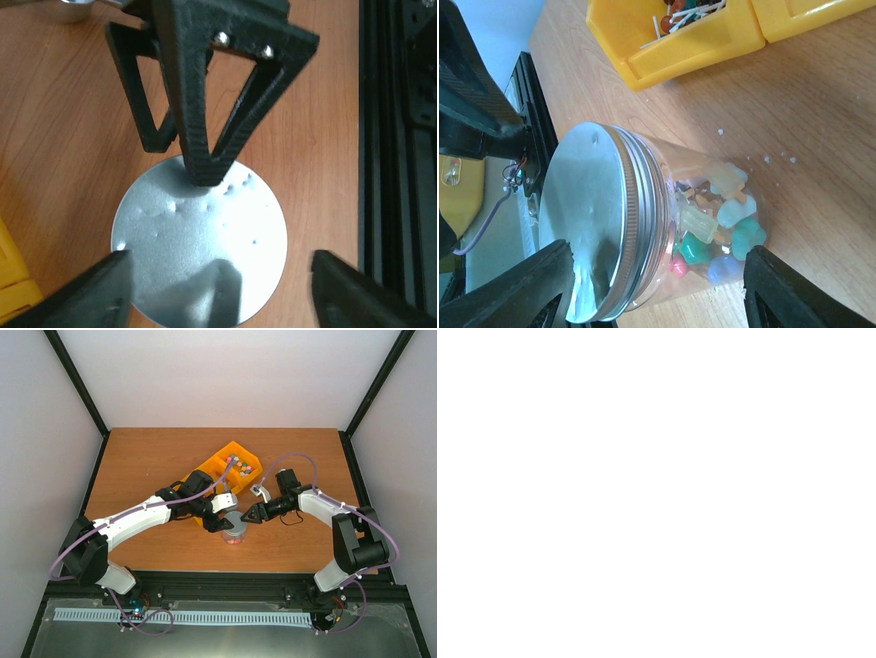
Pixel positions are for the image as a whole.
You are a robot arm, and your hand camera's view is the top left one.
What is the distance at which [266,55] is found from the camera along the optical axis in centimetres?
11.0

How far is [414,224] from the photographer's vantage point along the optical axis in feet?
0.85

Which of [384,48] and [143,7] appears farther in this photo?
[384,48]

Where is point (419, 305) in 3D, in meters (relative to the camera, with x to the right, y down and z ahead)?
(0.172, 0.121, 0.235)

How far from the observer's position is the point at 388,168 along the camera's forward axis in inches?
11.23

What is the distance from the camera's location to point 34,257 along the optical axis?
0.22m

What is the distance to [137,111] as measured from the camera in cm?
16.9

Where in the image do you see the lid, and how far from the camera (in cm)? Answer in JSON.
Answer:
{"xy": [201, 245], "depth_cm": 12.5}

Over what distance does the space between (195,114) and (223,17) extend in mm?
35

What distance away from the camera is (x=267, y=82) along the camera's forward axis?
122 mm

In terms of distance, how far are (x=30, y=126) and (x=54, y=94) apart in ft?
0.12

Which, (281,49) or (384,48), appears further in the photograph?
(384,48)

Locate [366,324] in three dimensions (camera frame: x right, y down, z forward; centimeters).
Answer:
(3.2, 3.5, 6.0)

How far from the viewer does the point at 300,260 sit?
237 mm

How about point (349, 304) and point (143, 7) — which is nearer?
point (349, 304)

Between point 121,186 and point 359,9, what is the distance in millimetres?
364

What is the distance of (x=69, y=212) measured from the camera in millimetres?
231

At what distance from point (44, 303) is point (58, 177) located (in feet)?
0.68
